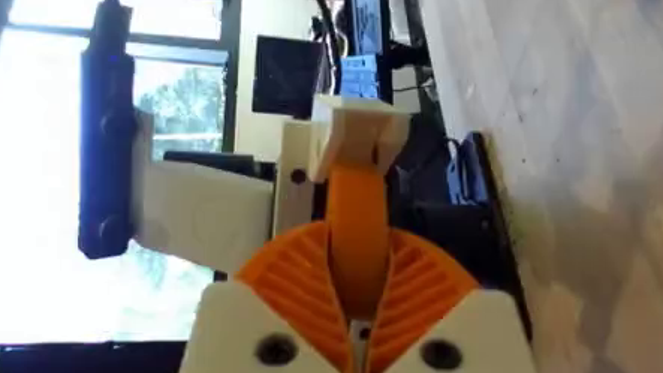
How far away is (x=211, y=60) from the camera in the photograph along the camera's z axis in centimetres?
266.5

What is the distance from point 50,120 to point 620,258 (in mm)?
2340

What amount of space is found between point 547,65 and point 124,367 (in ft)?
3.38

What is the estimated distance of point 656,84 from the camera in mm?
271

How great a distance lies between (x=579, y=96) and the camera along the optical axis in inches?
13.06

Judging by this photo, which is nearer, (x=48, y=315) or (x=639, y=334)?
(x=639, y=334)

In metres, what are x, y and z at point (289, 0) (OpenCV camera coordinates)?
(-0.196, -0.873, 2.596)

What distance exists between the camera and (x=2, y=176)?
2066mm

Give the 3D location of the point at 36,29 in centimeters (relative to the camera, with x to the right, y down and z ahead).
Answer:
(-126.2, -67.3, 238.0)

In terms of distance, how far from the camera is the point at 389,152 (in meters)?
0.18

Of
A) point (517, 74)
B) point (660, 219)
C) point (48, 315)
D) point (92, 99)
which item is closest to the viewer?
point (660, 219)

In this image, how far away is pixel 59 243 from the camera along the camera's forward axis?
202.2cm

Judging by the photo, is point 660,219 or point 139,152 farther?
point 139,152

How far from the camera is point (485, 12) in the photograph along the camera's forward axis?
463 millimetres

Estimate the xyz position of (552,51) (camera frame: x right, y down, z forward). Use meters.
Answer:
(0.147, -0.089, 0.362)

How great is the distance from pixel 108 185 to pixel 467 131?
306 mm

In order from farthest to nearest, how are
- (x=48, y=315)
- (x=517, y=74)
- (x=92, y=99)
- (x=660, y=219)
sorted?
(x=48, y=315) → (x=517, y=74) → (x=92, y=99) → (x=660, y=219)

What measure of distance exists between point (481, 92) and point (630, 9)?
18.0 cm

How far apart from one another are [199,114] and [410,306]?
2499 mm

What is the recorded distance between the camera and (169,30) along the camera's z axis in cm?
268.6

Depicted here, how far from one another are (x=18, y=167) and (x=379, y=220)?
7.438 ft

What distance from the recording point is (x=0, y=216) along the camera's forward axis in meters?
2.00

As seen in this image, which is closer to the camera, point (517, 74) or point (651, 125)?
point (651, 125)
